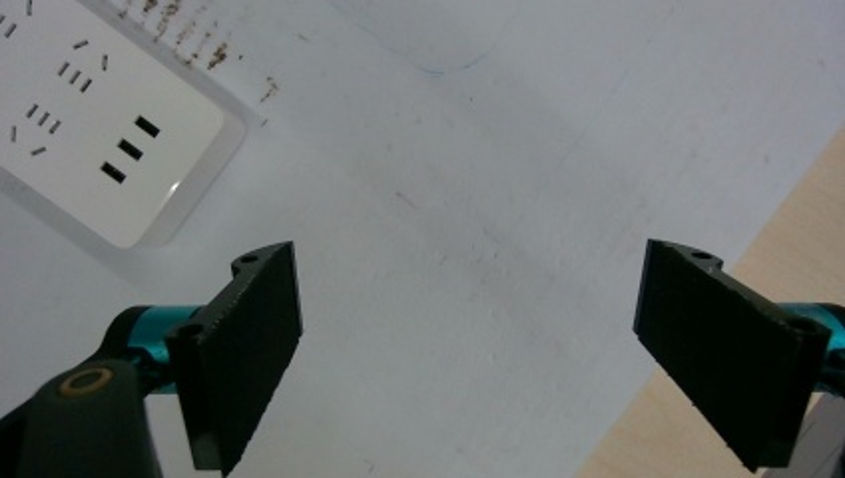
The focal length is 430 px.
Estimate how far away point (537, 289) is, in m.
0.251
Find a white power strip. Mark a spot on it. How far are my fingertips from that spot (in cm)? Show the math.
Where the fingertips would meet: at (456, 263), depth ≈ 11.2 cm
White power strip: at (118, 140), depth ≈ 20.9 cm
Ahead = object depth − fingertip depth = 20.9 − 11.2 = 9.7 cm
Right of the fingertips ≈ -15.6 cm
Down from the fingertips ≈ -5.4 cm
Distance = √(ahead² + right² + down²) = √(9.7² + (-15.6)² + (-5.4)²) = 19.1 cm
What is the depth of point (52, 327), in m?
0.238
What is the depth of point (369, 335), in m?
0.248
